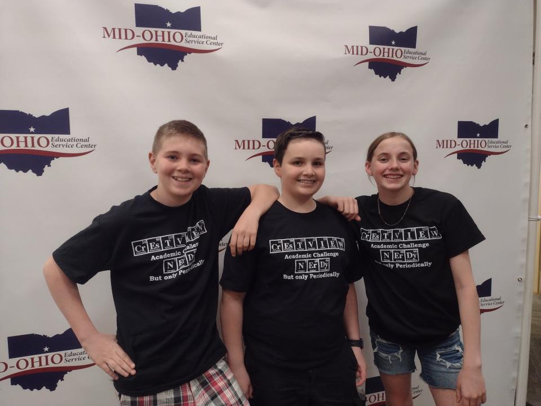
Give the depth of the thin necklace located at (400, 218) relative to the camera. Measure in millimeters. approx. 1249 millimeters
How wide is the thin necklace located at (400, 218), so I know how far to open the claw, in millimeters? approx. 99 millimeters
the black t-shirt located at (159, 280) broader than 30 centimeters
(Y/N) Y
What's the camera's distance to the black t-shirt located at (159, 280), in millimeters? approx. 1132 millimeters
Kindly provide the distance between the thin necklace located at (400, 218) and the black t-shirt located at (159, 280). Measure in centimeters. approx. 69.7 centimeters
